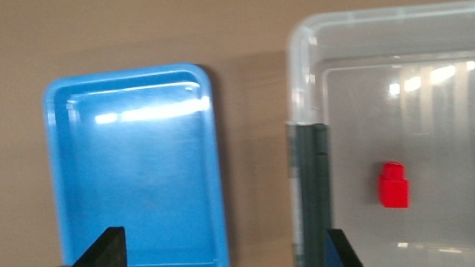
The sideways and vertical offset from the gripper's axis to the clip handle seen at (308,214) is 7.0 centimetres right and 4.3 centimetres down.
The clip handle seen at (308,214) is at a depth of 32.8 centimetres.
